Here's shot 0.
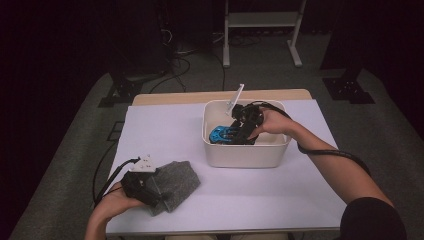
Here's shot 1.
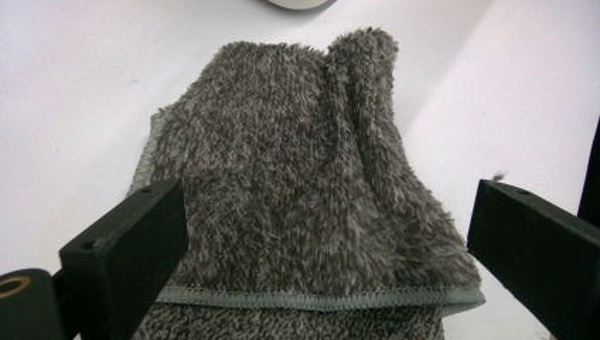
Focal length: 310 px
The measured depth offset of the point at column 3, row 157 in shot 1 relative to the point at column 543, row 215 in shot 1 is 0.090 m.
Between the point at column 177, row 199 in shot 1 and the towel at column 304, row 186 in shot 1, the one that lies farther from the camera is the towel at column 304, row 186 in shot 1.
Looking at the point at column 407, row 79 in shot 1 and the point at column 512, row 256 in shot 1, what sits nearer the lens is the point at column 512, row 256 in shot 1.
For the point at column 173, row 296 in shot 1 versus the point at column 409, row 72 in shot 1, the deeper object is the point at column 409, row 72 in shot 1.
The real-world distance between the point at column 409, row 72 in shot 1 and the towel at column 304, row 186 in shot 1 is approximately 0.123 m.
